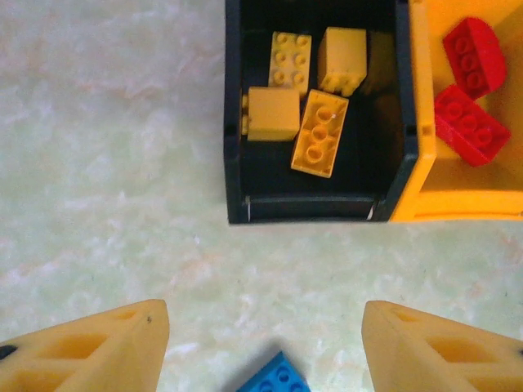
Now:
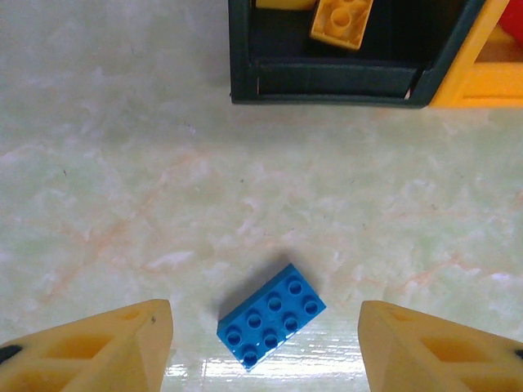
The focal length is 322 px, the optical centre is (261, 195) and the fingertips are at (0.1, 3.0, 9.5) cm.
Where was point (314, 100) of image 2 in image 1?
[295, 221]
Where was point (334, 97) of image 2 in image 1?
[311, 219]
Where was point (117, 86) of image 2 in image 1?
[136, 205]
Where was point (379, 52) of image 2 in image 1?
[348, 180]
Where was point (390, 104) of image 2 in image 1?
[357, 220]
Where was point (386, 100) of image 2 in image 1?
[353, 219]
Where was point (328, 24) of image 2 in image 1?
[305, 157]
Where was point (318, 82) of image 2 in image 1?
[297, 210]
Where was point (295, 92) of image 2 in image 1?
[279, 217]
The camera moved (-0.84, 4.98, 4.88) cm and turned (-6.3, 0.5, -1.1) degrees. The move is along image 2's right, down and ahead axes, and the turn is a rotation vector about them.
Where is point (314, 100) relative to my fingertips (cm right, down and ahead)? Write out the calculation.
In image 1: (295, 221)
Lens distortion: small
Corrected for the turn = (295, 221) rotated by (6.3, -0.5, 1.1) degrees = (292, 186)
Shift in y = 186 - 100 = 86 px
Pixels from centre = 186 - 195 = -9 px
Depth = (focal length · move down - pixels from centre · move ahead) / shift = (322 · 4.98 - (-9) · 4.88) / 86 = (1603.56 - (-43.92)) / 86 = 1647.48 / 86 = 19.2 cm
Right of the camera = (x - centre x) · depth / focal length = (314 - 261) · 19.2 / 322 = 3.2 cm
Down from the camera = (y - centre y) · depth / focal length = (100 - 195) · 19.2 / 322 = -5.7 cm
From the fingertips = (right, down, depth) - fingertips = (3.2, -5.7, 19.2) - (0.1, 3.0, 9.5) = (3.1, -8.7, 9.7) cm
Would the fingertips close on that exact spot? no
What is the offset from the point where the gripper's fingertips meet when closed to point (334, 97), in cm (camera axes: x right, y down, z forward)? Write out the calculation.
In image 1: (311, 219)
Lens distortion: small
Corrected for the turn = (311, 219) rotated by (6.3, -0.5, 1.1) degrees = (308, 184)
Shift in y = 184 - 97 = 87 px
Pixels from centre = 184 - 195 = -11 px
Depth = (focal length · move down - pixels from centre · move ahead) / shift = (322 · 4.98 - (-11) · 4.88) / 87 = (1603.56 - (-53.68)) / 87 = 1657.24 / 87 = 19.0 cm
Right of the camera = (x - centre x) · depth / focal length = (334 - 261) · 19.0 / 322 = 4.3 cm
Down from the camera = (y - centre y) · depth / focal length = (97 - 195) · 19.0 / 322 = -5.8 cm
From the fingertips = (right, down, depth) - fingertips = (4.3, -5.8, 19.0) - (0.1, 3.0, 9.5) = (4.2, -8.8, 9.5) cm
Would the fingertips close on that exact spot? no
